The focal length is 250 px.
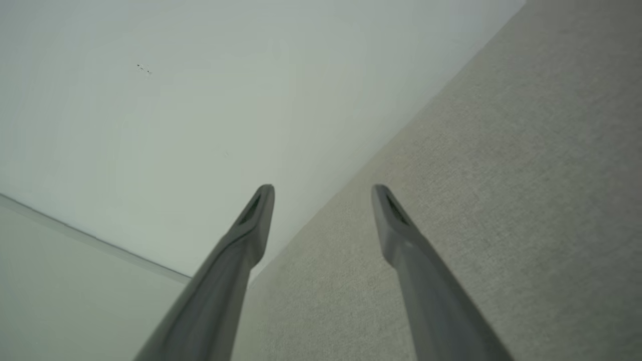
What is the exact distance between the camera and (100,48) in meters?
0.543

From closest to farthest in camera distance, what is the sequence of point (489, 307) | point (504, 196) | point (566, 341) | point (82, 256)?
point (566, 341) < point (489, 307) < point (504, 196) < point (82, 256)

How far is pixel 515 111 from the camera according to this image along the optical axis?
224 mm

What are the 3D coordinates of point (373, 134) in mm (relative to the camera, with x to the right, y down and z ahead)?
(133, -107, 607)

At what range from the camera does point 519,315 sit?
5.67 inches

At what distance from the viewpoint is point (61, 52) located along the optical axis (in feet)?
1.799

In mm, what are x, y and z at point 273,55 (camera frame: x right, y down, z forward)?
(-101, -267, 533)

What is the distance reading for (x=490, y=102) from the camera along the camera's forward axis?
0.260 metres

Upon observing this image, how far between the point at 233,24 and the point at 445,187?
0.522 meters

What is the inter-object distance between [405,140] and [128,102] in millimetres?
686

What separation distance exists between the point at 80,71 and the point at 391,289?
83.3 centimetres

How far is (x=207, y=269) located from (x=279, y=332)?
1.229 feet

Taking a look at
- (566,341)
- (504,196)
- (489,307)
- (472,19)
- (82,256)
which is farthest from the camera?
(82,256)

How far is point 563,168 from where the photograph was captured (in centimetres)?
16.5

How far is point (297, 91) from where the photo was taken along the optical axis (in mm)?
568

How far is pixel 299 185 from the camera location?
70.9cm

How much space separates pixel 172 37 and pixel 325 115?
382mm

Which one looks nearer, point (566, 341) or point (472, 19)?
point (566, 341)

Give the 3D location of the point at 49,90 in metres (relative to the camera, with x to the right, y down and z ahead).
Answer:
(-0.718, -0.230, 0.605)

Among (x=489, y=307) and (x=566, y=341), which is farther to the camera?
(x=489, y=307)

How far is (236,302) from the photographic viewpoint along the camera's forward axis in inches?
2.72

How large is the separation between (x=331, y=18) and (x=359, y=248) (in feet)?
1.468

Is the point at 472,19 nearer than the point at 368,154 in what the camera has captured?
Yes
